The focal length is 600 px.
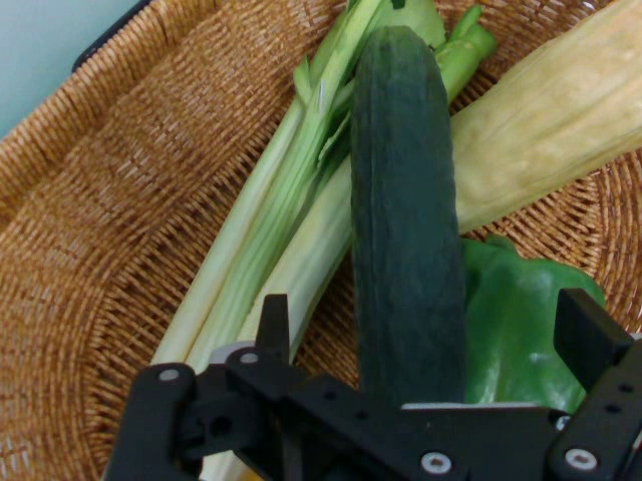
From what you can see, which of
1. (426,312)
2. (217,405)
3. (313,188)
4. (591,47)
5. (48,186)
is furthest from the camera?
(313,188)

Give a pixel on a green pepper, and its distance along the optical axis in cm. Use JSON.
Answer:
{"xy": [512, 321], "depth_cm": 22.6}

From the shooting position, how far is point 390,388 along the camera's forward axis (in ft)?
0.645

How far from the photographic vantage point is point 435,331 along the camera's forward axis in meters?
0.199

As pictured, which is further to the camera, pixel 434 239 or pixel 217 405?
pixel 434 239

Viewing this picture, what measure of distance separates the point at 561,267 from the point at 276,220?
11.6 centimetres

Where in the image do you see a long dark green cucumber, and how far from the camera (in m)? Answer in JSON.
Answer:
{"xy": [403, 209], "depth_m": 0.210}

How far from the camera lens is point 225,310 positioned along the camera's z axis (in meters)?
0.253

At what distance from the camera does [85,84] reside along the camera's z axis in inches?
8.94

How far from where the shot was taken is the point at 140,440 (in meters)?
0.107

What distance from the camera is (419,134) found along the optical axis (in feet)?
0.725

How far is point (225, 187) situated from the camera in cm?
29.3

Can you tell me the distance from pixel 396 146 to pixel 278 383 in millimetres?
118

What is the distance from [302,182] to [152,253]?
79mm

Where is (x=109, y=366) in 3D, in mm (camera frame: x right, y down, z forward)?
(-95, 57, 273)

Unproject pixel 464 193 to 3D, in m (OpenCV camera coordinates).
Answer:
(0.057, -0.019, 0.244)

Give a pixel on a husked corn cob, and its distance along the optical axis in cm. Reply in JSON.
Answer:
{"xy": [546, 135], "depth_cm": 22.9}

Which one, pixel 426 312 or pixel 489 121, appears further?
pixel 489 121

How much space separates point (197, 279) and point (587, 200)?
0.193 m

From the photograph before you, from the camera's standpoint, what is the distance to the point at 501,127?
0.775 ft
